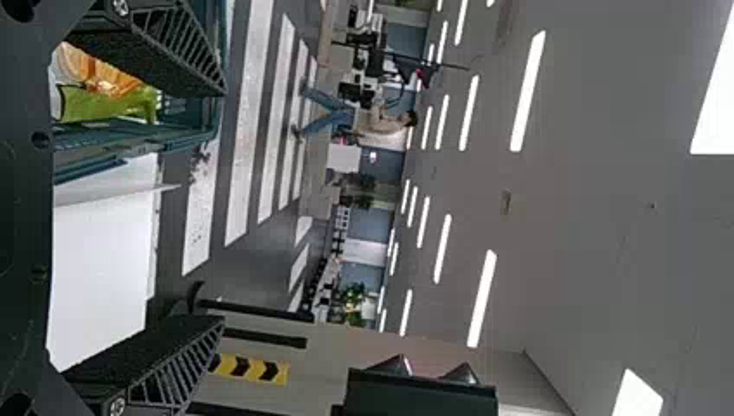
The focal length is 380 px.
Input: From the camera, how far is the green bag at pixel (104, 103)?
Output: That's 13.8 inches.
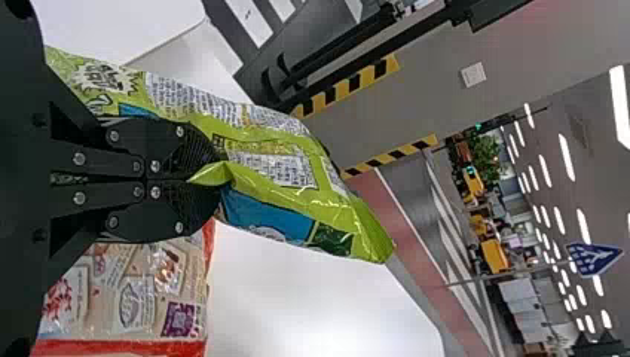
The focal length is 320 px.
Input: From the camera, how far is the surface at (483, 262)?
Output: That's 273.2 inches.
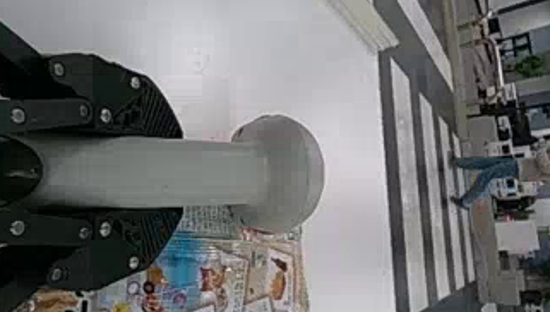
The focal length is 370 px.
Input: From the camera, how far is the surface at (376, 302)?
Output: That's 20.2 inches.
